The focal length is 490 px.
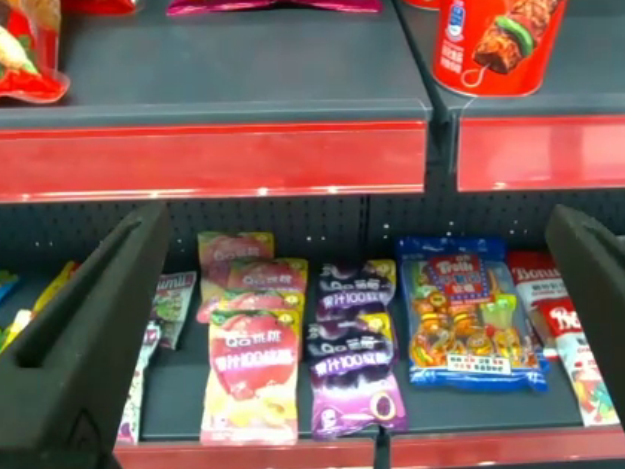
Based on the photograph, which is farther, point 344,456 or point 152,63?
point 344,456

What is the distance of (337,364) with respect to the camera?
1.968ft

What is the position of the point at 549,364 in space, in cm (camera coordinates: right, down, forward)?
(30.2, 16.5, 60.1)

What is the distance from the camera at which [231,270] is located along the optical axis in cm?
72.8

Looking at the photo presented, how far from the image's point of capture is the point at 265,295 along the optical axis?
2.197ft

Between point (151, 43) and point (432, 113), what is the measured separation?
21.2cm

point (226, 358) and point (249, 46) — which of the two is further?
point (226, 358)

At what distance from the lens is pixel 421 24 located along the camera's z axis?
36.6 cm

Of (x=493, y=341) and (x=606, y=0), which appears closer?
(x=606, y=0)

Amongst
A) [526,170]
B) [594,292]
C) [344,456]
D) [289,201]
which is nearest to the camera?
[594,292]

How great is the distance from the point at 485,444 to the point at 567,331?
180mm

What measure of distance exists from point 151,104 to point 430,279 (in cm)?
49.1

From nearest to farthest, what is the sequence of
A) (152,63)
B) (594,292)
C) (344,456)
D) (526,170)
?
(594,292)
(526,170)
(152,63)
(344,456)

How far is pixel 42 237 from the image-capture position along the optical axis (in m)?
0.722

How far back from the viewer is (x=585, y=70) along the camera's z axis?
0.280m

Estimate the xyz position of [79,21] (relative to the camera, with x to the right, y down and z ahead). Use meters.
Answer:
(-0.182, -0.167, 0.385)

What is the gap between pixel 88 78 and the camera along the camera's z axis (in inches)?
11.99

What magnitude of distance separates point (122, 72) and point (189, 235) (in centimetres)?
44.0

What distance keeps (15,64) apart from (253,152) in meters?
0.145

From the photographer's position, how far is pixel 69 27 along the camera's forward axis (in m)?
0.374

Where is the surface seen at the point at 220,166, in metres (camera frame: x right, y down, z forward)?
(-0.050, -0.037, 0.265)

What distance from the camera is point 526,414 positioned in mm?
559

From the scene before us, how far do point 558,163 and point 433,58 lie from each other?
11.7cm
